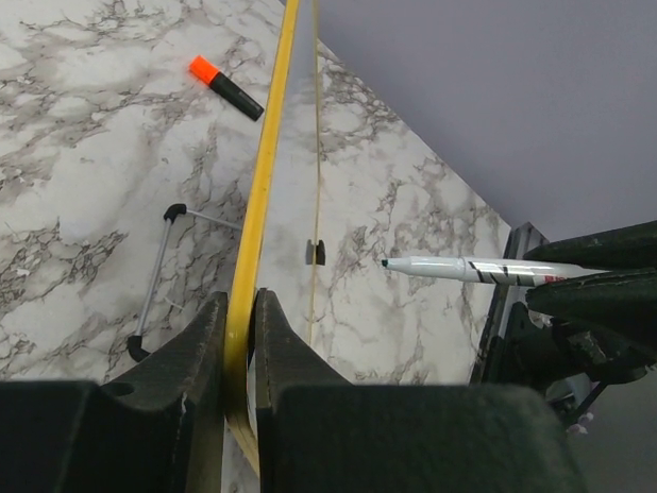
1. For the slim white pen near (512,272), what's the left/right correction for the gripper?
A) left 10 cm
B) right 10 cm
B)
2. How far forward until the jaws are level with the slim white pen near (512,272)?
A) 2 cm
B) 4 cm
A)
